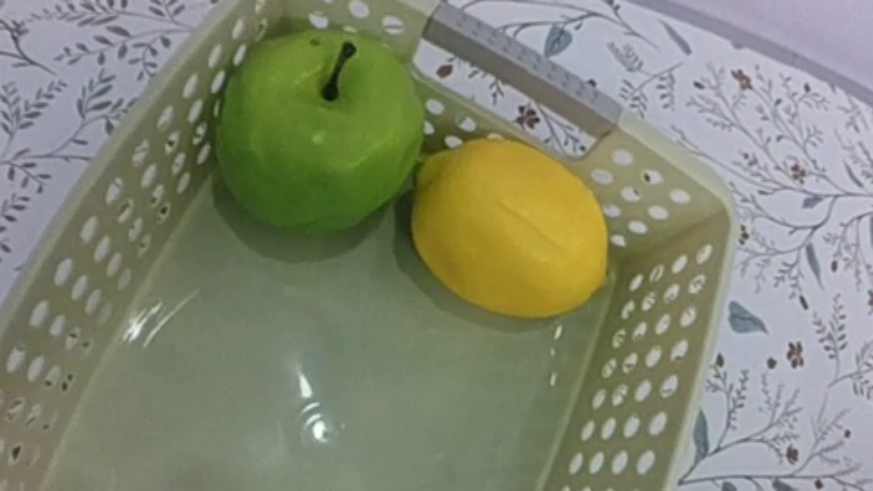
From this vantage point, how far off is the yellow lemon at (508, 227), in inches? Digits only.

8.7

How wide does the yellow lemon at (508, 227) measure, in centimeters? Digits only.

7.6

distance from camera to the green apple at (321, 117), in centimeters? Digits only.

19.3

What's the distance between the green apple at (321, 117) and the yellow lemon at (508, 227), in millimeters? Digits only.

77

